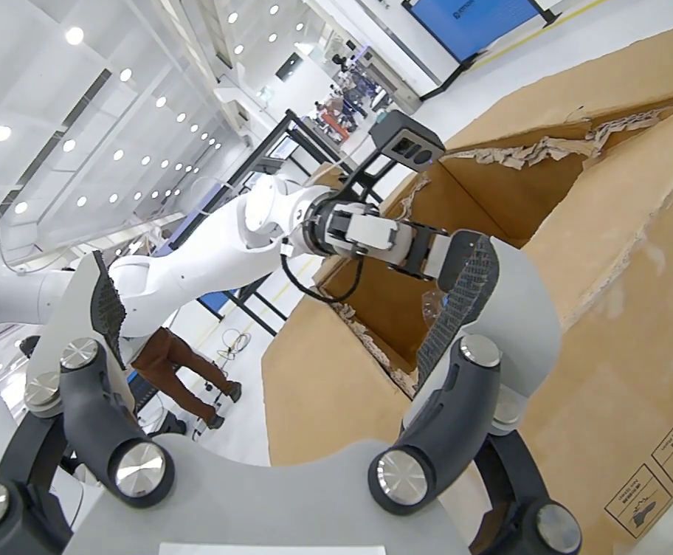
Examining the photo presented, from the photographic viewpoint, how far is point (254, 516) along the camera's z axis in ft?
0.194

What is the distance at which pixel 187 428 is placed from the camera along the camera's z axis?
2.774m

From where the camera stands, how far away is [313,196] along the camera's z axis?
1.266 ft

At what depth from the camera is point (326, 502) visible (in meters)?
0.062

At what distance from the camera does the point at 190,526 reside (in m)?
0.056

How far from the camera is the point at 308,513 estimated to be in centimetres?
6.1

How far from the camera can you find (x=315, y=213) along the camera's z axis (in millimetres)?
366
